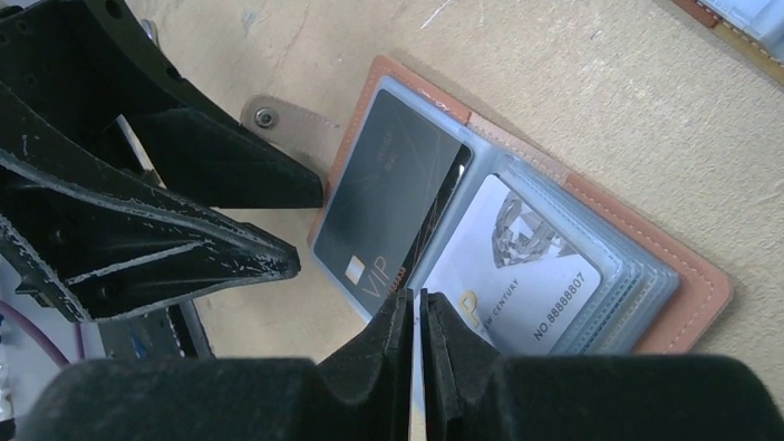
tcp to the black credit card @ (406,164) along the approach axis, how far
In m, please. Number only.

0.059

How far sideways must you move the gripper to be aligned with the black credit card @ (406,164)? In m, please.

left: 0.005

